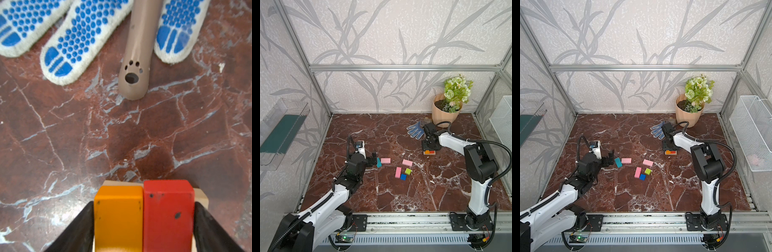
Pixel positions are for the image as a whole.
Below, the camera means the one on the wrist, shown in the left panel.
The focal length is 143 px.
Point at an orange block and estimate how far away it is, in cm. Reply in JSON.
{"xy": [118, 218], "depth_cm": 8.1}
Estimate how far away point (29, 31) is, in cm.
9.5
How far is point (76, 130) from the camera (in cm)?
10.7
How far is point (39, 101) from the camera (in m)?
0.104
